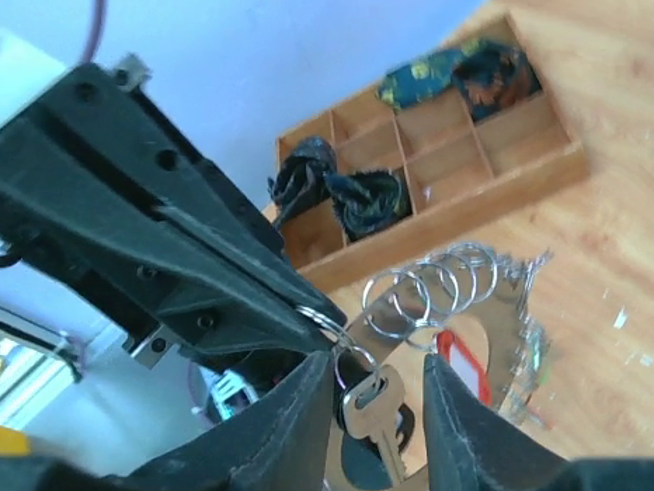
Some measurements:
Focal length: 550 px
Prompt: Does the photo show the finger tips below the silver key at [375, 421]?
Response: No.

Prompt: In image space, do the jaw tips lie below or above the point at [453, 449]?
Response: Above.

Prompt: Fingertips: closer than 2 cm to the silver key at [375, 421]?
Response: No.

